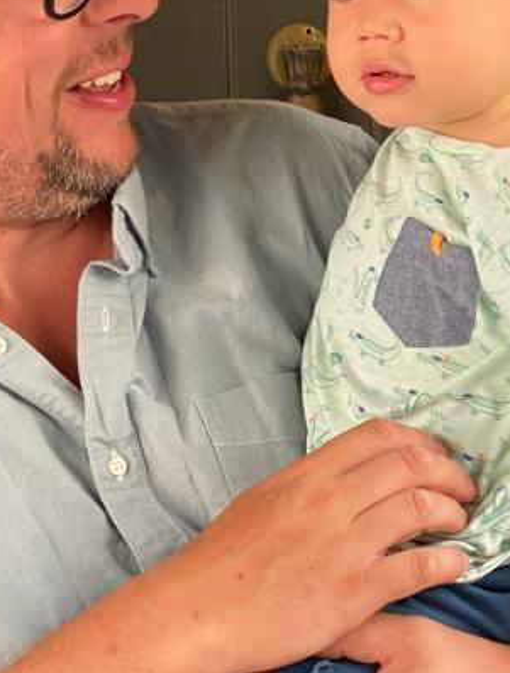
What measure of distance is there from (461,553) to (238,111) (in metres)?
0.52

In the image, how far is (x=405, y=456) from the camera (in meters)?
1.23

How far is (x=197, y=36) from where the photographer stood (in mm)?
2067

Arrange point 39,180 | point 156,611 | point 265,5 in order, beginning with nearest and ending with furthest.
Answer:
point 156,611 < point 39,180 < point 265,5

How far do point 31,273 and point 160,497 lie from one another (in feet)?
0.82

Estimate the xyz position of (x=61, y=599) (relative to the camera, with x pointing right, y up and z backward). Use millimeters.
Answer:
(-141, -191, -1314)

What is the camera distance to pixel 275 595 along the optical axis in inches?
47.8

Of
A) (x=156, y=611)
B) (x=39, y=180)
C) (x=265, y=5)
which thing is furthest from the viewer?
(x=265, y=5)

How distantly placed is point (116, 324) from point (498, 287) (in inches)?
13.1

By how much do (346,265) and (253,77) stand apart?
0.77 metres

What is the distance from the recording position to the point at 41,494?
4.36ft

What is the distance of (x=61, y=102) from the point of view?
1422 mm

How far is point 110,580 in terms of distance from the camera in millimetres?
1337

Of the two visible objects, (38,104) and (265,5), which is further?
(265,5)

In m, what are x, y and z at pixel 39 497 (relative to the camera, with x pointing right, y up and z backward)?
(-0.16, -0.12, -1.33)

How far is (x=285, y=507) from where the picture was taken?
4.07ft

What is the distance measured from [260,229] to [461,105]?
314 mm

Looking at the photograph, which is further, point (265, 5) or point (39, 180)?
point (265, 5)

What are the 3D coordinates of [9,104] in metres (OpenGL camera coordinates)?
(-0.19, 0.18, -1.42)

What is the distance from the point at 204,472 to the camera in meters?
1.39

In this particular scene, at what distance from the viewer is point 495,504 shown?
1.26 m

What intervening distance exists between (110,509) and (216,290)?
22 cm
